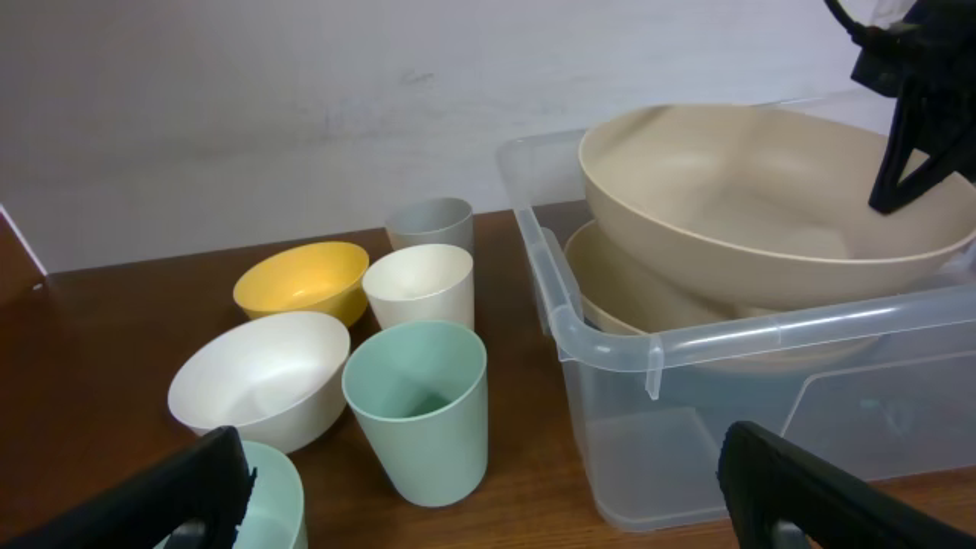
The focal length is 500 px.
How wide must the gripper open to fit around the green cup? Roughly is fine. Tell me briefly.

That'd be about 63 mm.

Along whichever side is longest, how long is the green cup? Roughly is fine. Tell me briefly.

Roughly 98 mm.

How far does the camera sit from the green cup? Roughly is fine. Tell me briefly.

Roughly 295 mm from the viewpoint.

